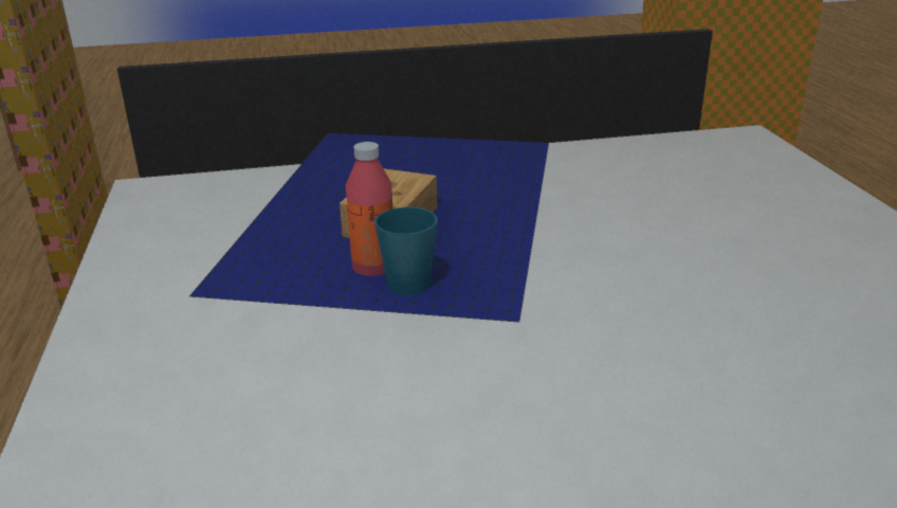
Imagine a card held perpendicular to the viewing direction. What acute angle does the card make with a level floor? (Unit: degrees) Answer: 62
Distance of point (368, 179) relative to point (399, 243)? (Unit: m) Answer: 0.096
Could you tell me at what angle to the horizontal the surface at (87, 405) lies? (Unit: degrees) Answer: 0
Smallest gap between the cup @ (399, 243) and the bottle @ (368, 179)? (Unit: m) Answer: 0.004
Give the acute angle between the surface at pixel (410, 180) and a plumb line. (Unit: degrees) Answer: 90
